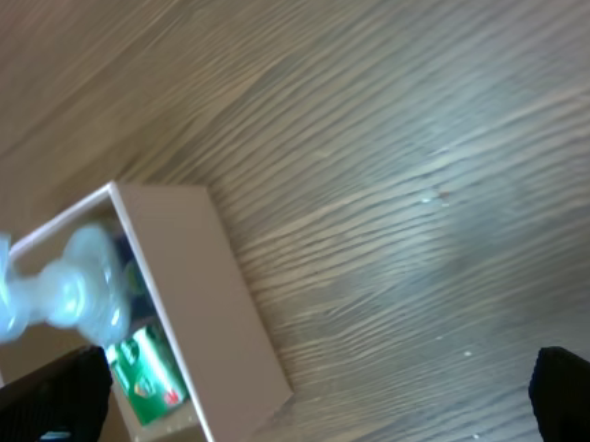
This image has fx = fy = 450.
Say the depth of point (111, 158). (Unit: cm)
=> Approximately 42.8 cm.
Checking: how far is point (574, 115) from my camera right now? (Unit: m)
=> Approximately 0.269 m.
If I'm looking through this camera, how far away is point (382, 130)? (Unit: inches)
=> Approximately 12.6 in.
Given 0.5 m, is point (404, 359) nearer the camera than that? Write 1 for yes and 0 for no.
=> 1
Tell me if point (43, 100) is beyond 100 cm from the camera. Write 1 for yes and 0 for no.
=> 0
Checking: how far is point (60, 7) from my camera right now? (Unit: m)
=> Approximately 0.449 m.
